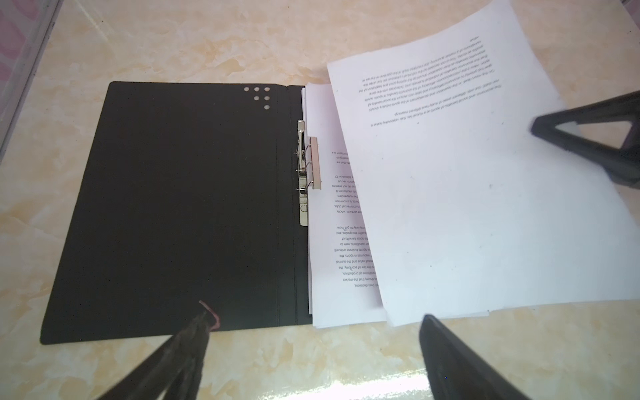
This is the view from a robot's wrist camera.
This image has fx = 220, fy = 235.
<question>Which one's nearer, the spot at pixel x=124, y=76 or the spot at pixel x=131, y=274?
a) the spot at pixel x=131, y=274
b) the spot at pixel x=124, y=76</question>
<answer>a</answer>
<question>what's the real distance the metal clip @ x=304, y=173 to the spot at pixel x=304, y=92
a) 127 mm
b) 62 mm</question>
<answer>a</answer>
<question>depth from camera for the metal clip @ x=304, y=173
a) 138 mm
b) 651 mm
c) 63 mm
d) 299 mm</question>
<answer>d</answer>
